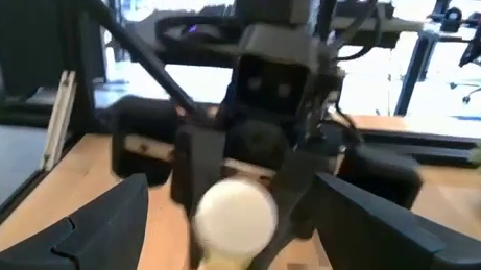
grip width for the white cap:
0.027 m.
depth at the white cap:
0.111 m.
